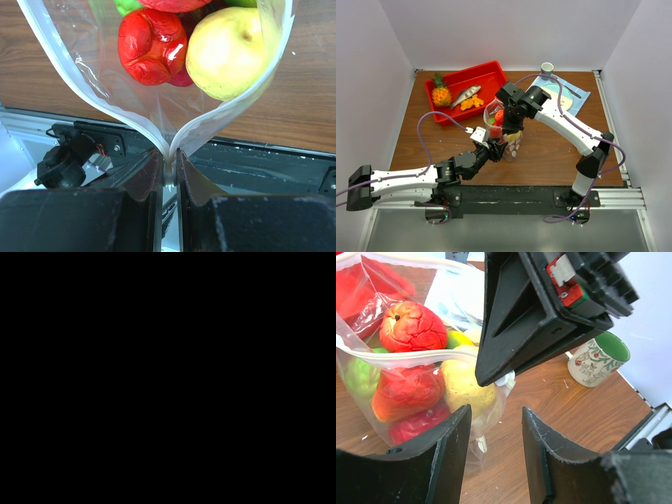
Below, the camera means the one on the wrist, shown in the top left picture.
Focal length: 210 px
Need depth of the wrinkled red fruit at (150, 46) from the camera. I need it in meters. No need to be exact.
0.20 m.
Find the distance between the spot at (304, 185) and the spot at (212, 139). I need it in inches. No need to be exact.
8 in.
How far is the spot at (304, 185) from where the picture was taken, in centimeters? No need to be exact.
40 cm.
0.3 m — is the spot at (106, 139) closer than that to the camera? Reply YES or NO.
NO.
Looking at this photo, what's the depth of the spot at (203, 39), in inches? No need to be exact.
7 in.
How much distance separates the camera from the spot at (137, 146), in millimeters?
478 mm.
